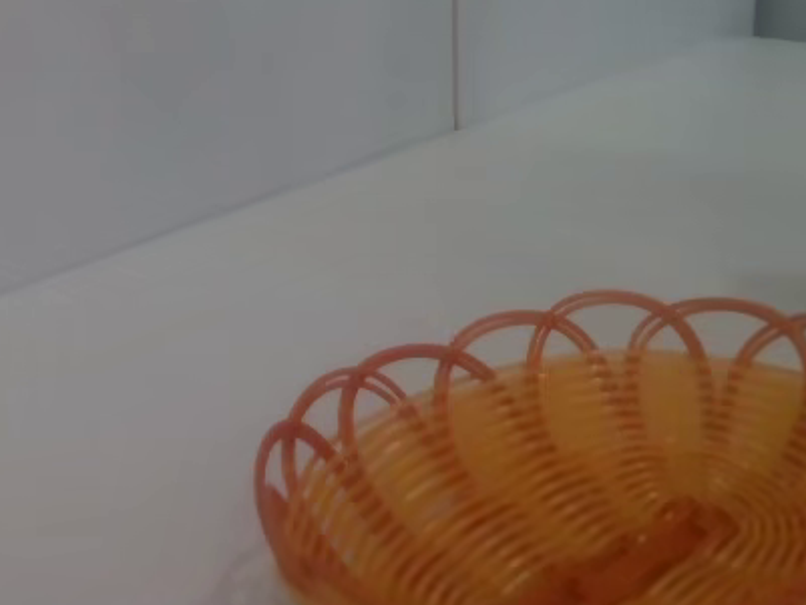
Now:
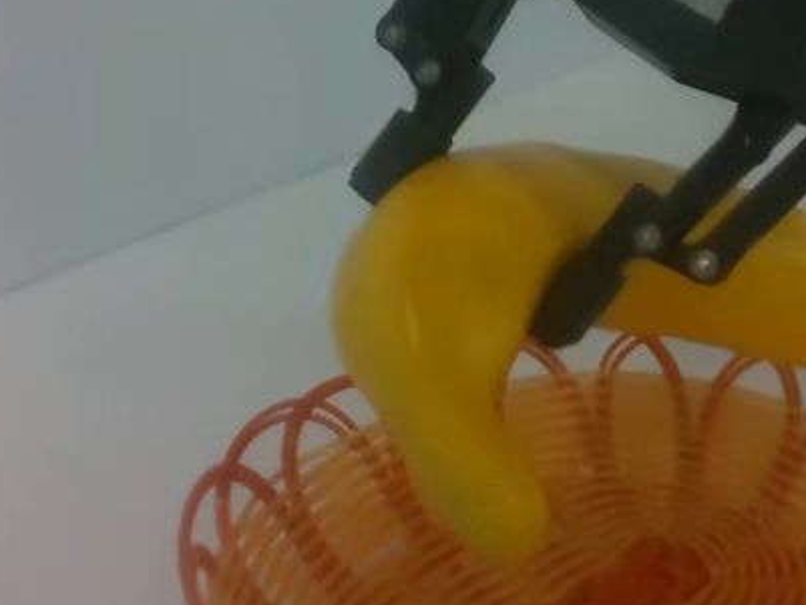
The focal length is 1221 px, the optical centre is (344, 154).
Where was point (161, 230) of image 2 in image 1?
[212, 226]
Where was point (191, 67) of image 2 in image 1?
[242, 71]
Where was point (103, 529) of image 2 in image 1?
[167, 493]
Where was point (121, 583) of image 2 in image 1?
[185, 540]
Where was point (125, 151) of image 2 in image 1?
[179, 150]
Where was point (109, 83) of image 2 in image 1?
[165, 85]
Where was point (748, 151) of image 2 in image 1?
moved
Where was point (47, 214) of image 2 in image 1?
[105, 208]
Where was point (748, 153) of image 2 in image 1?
moved
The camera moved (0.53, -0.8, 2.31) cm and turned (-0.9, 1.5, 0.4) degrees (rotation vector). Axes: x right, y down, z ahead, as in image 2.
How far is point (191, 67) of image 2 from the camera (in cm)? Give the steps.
In image 1: (242, 71)
Lens distortion: small
Without the rotation = (242, 71) rotated by (0.9, -1.5, -0.4) degrees = (209, 52)
Disparity in x = 209 - 191 = 18 px
Pixels from centre = 209 - 344 = -135 px
Depth = (focal length × move right - pixels from centre × move ahead) / disparity = (1221 × 0.53 - (-135) × 2.31) / 18 = (647.13 - (-311.85)) / 18 = 958.98 / 18 = 53.3 cm
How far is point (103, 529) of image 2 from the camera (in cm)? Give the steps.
In image 1: (167, 493)
Lens distortion: small
Without the rotation = (167, 493) rotated by (0.9, -1.5, -0.4) degrees = (137, 475)
Disparity in y = 475 - 529 = -54 px
Pixels from centre = 475 - 154 = 321 px
Depth = (focal length × move down - pixels from centre × move ahead) / disparity = (1221 × (-0.8) - 321 × 2.31) / (-54) = (-976.8 - 741.51) / (-54) = -1718.31 / (-54) = 31.8 cm
